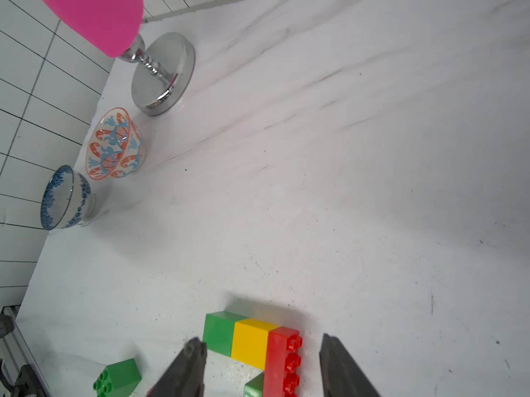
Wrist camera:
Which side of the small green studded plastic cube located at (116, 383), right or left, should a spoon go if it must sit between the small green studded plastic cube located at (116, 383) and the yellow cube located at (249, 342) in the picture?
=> Right.
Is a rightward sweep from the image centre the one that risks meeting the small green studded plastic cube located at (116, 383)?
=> No.
